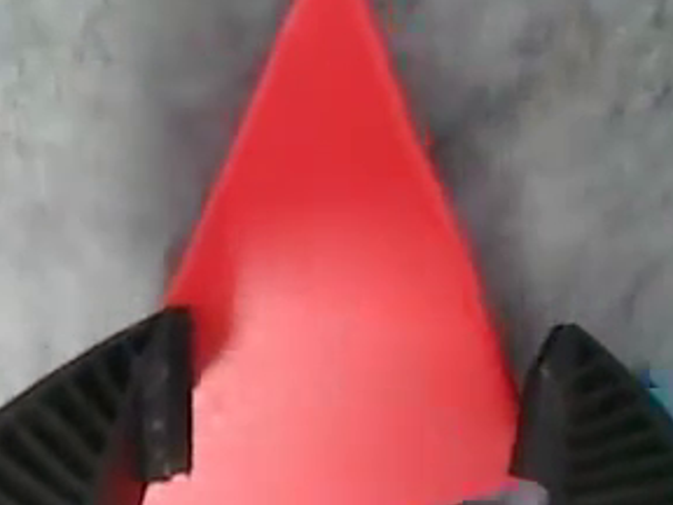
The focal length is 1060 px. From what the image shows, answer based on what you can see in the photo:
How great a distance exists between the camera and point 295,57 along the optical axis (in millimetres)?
102

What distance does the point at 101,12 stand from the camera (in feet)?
0.332

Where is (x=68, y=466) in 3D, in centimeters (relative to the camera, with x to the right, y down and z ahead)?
(-2.5, 2.0, 10.0)

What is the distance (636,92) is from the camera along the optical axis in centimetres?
10.7

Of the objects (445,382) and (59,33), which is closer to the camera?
(59,33)

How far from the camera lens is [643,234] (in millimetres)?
116

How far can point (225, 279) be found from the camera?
0.116m

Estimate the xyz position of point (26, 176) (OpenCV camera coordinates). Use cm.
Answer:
(-3.3, -0.8, 11.0)

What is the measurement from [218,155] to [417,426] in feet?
0.132

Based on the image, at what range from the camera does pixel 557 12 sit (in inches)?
4.05

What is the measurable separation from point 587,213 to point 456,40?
0.024m

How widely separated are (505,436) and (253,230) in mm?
39

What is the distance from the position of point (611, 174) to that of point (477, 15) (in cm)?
2.3

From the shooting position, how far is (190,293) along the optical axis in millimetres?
117

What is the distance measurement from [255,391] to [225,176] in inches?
1.10

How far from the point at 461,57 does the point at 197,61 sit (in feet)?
0.086

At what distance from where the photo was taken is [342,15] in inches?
3.93

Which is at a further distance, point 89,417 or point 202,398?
point 202,398

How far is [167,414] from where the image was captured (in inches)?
4.33

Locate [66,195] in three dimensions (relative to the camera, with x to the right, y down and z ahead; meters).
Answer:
(-0.029, -0.006, 0.112)
